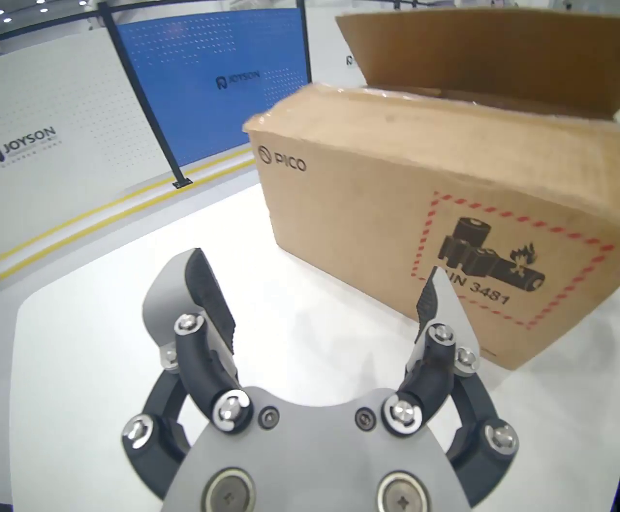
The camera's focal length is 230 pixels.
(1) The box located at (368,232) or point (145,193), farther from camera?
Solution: point (145,193)
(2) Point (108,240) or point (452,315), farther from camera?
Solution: point (108,240)
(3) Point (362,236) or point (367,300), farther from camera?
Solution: point (367,300)
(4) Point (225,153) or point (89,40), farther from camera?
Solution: point (225,153)
